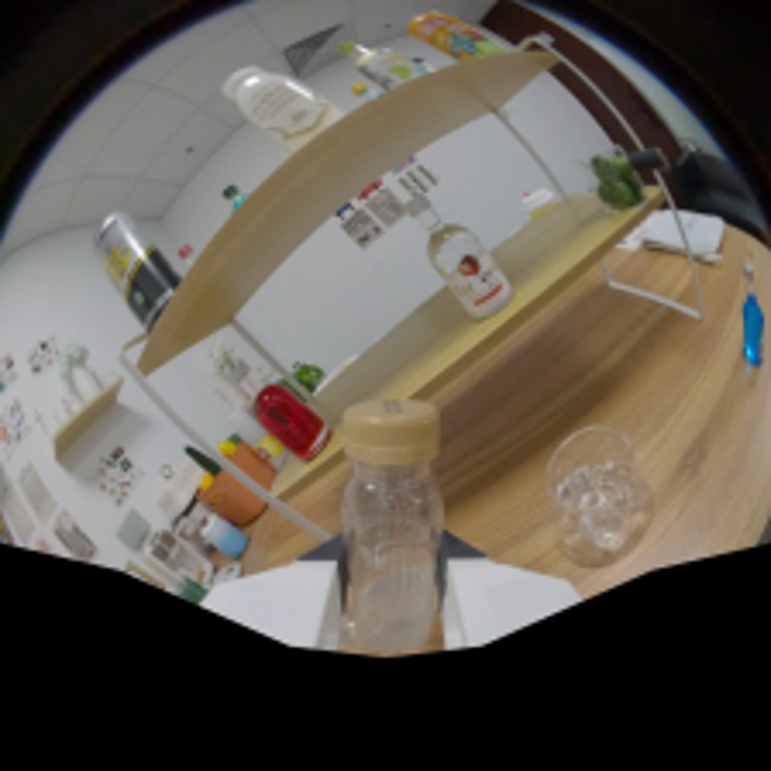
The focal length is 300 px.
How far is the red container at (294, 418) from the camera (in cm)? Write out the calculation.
Real size ≈ 3.7 cm
Edge pixels: (274, 436), (306, 404)
Size in the image = √((306 − 274)² + (436 − 404)²) = 45 px
Distance from the camera = focal length × real size ÷ size in the image = 300 × 3.7 ÷ 45 = 24.7 cm
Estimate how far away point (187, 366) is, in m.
1.22
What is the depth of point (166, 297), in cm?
18.1
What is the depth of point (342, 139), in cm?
13.8
